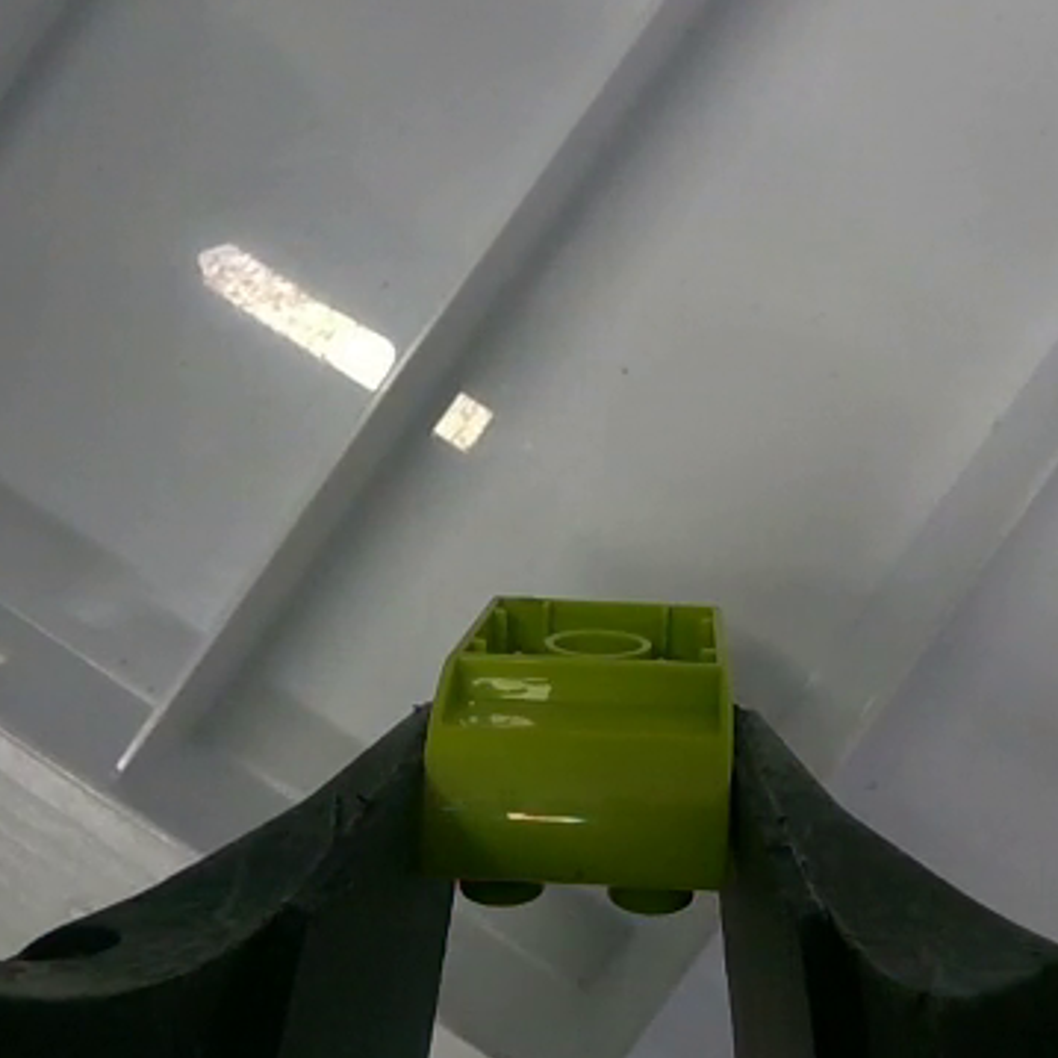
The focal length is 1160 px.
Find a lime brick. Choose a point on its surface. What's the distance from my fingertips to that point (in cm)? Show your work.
Where the fingertips would meet: pixel (586, 733), depth: about 14.9 cm
Lime brick: pixel (582, 755), depth: about 12.4 cm
Ahead = object depth - fingertip depth = 12.4 - 14.9 = -2.5 cm
Right of the fingertips: about 0.0 cm
Down from the fingertips: about -0.1 cm
Total distance = sqrt(ahead^2 + right^2 + down^2) = sqrt((-2.5)^2 + 0.0^2 + (-0.1)^2) = 2.5 cm
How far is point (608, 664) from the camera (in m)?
0.13
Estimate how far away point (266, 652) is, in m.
0.18
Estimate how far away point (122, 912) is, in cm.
8.3
